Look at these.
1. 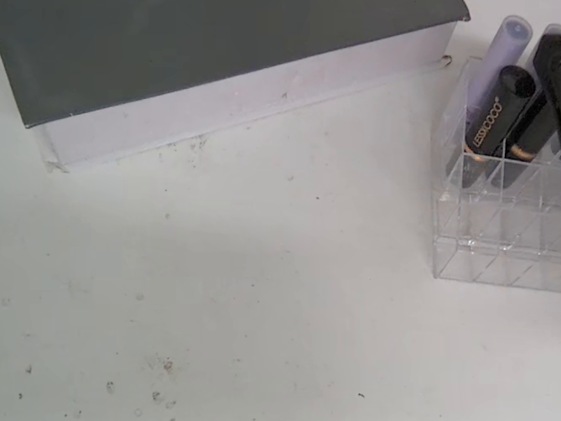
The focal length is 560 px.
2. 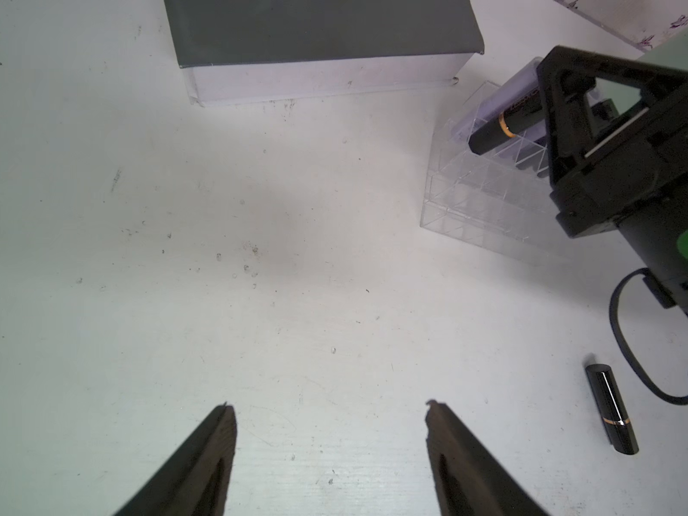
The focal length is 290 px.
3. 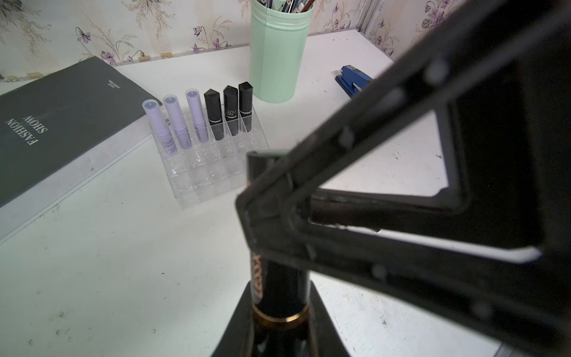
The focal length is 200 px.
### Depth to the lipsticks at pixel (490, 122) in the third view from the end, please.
28.4 cm

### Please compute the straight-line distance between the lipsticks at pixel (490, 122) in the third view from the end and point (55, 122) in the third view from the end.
21.8 cm

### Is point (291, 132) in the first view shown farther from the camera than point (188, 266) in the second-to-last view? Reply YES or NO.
YES

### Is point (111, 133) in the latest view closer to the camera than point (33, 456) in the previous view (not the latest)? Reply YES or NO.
NO

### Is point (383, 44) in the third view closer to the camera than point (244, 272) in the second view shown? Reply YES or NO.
NO

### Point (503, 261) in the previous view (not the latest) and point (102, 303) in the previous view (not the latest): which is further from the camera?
point (503, 261) in the previous view (not the latest)

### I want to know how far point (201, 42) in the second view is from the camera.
19.4 cm

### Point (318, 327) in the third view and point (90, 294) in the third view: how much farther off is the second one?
16.5 cm

